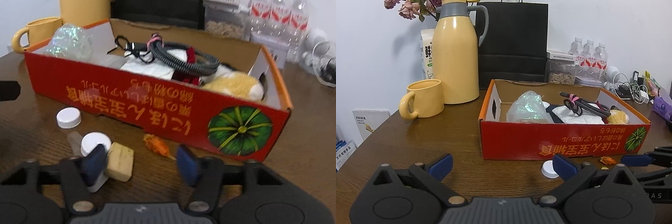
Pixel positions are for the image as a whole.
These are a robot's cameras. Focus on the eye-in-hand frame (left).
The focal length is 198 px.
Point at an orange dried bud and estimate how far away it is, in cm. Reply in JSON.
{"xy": [156, 145], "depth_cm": 18.5}
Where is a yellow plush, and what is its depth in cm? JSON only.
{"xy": [234, 85], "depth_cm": 19.6}
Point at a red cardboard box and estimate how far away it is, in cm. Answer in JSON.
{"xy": [141, 90], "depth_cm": 18.3}
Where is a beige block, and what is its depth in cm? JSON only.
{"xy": [120, 161], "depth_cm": 15.4}
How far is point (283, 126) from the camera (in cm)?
13.8
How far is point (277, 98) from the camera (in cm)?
16.5
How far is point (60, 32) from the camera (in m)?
0.221
